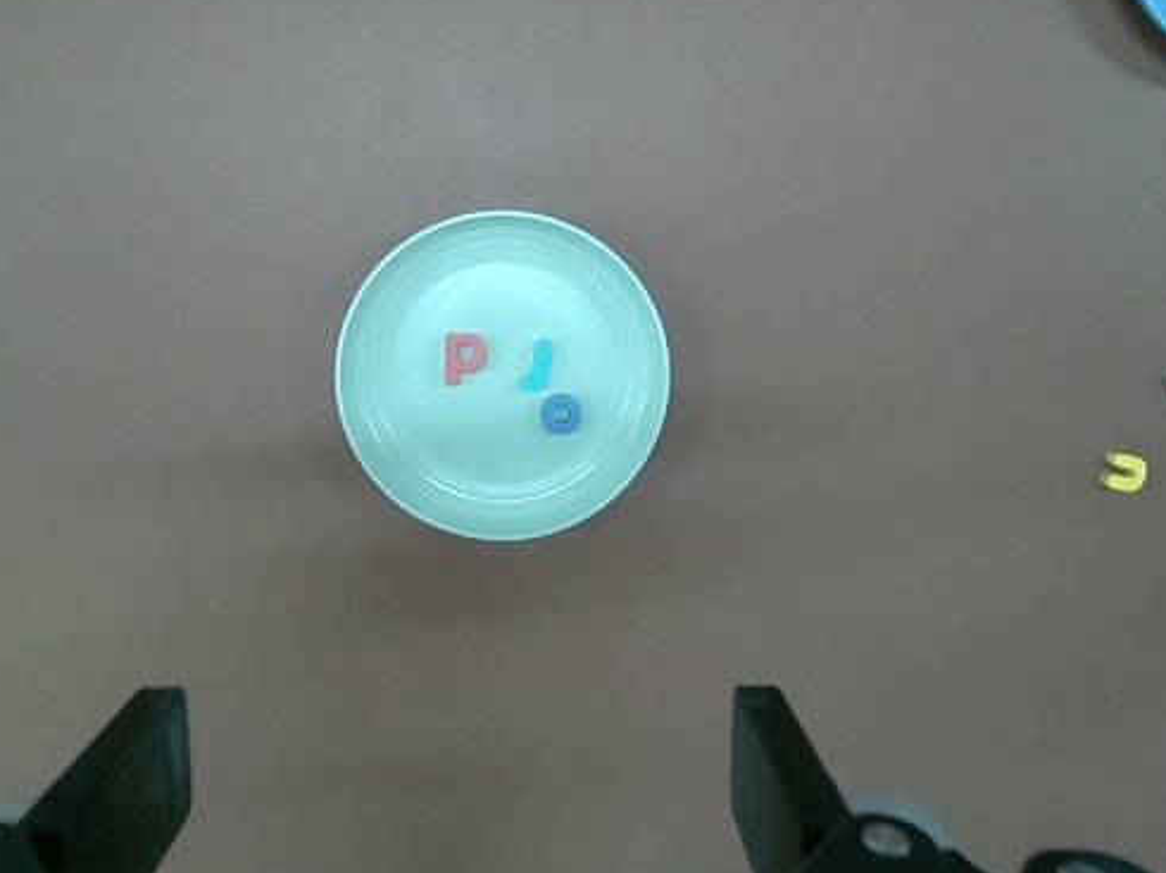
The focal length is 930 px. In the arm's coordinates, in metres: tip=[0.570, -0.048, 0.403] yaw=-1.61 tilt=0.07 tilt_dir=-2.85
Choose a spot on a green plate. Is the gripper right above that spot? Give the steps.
Green plate: pixel (500, 365)
Going straight down, the gripper lands at: (490, 360)
Error right in the picture ≈ 0.007 m
Error up in the picture ≈ -0.004 m
Picture right, in the arm's axes = (cos(yaw), sin(yaw)) = (cos(-1.61), sin(-1.61)) = (-0.039, -0.999)
Picture up, in the arm's axes = (-sin(yaw), cos(yaw)) = (0.999, -0.039)
Move = error right × picture right + error up × picture up = 0.007 × (-0.039, -0.999) + (-0.004) × (0.999, -0.039) = (-0.004, -0.007) m
Goal = tip + move = (0.570, -0.048) + (-0.004, -0.007) = (0.566, -0.055) m
Distance to move = √((-0.004)² + (-0.007)²) = 0.008 m
Lined up (within 0.02 m)? 0.008 < 0.02, so yes
